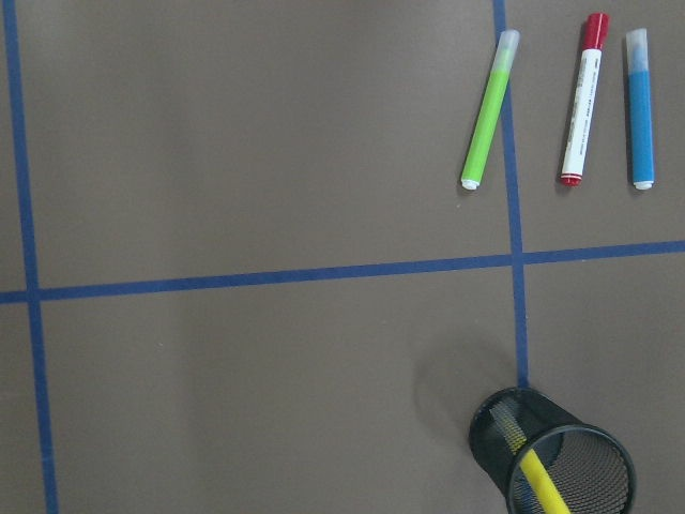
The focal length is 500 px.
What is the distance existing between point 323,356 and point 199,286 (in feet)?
0.388

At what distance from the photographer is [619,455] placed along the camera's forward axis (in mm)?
340

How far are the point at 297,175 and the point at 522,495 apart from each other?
12.09 inches

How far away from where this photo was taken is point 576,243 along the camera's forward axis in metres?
0.426

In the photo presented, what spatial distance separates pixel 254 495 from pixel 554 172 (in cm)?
37.3

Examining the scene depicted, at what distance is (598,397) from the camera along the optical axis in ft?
1.416

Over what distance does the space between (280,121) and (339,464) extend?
0.955 ft

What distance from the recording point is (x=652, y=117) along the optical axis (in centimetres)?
42.7

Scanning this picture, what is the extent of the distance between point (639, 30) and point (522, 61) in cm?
10.0

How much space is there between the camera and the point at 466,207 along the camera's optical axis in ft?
1.376

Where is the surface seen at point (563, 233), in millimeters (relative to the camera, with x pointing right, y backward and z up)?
(189, -425, 21)

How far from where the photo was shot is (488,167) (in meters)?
0.420

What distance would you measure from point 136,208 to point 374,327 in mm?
219

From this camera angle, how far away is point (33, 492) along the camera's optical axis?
40.9 cm

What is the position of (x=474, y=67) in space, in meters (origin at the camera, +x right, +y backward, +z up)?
(0.111, -0.416, 0.160)

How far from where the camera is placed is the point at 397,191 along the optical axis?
1.364 feet

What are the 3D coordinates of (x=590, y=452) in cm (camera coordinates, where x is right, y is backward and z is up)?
(19.0, -38.0, -14.9)

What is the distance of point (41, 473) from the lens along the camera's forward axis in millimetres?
409
